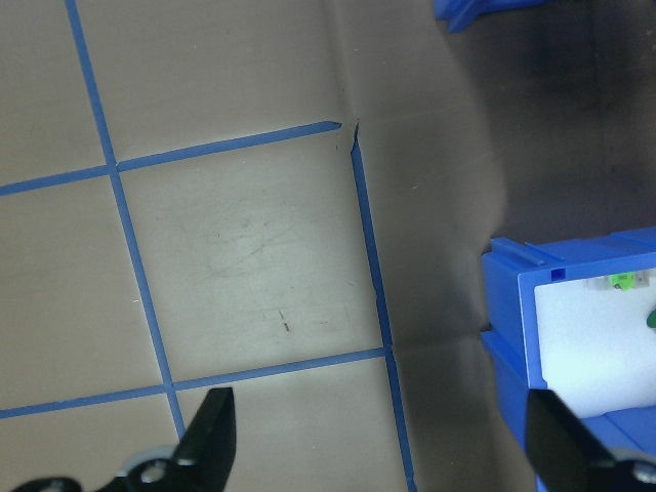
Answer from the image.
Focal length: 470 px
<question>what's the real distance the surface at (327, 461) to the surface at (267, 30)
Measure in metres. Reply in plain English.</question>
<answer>As the crow flies, the surface at (327, 461) to the surface at (267, 30) is 0.431 m.</answer>
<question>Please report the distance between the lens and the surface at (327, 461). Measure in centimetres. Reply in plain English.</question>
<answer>In this image, the depth of the surface at (327, 461) is roughly 49.9 cm.</answer>
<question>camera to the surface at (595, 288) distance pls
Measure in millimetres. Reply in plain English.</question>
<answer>Measured from the camera, the surface at (595, 288) is 446 mm away.</answer>
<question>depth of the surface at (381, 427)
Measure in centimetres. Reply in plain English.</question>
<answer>The surface at (381, 427) sits 49.1 cm from the camera.</answer>
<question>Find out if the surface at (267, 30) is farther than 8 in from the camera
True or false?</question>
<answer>true</answer>
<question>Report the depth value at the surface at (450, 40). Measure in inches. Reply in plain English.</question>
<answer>The distance from the camera to the surface at (450, 40) is 16.7 in.</answer>
